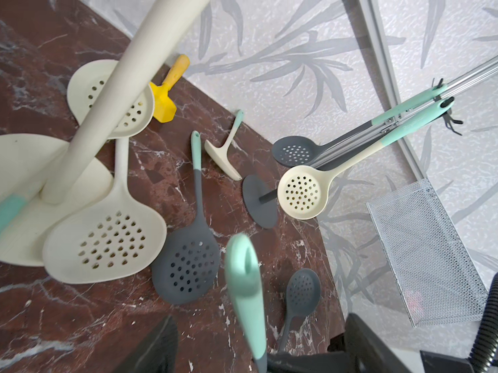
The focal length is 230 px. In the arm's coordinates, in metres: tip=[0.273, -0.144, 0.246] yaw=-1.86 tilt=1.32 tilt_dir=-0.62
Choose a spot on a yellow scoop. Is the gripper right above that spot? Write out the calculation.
Yellow scoop: at (164, 106)
Spot straight below the gripper: (62, 364)
Gap right in the image ≈ -0.023 m, after correcting for the viewing angle (in raw pixels, the point is right of the landing spot)
Gap up in the image ≈ 0.369 m
Image right, in the arm's axes = (cos(yaw), sin(yaw)) = (cos(-1.86), sin(-1.86)) = (-0.285, -0.958)
Image up, in the arm's axes = (-sin(yaw), cos(yaw)) = (0.958, -0.285)
Move = gap right * image right + gap up * image up = -0.023 * (-0.285, -0.958) + 0.369 * (0.958, -0.285) = (0.360, -0.083) m
Goal = tip + move = (0.273, -0.144) + (0.360, -0.083) = (0.633, -0.227) m
Distance to move = sqrt(0.360^2 + (-0.083)^2) = 0.369 m
Lined up (within 0.02 m)? 0.369 >= 0.02, so no
